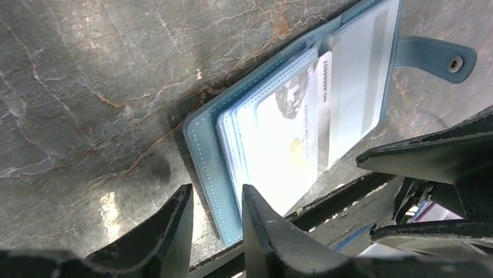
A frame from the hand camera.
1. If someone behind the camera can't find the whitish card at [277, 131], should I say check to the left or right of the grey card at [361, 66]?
left
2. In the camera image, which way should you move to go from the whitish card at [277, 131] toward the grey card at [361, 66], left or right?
right
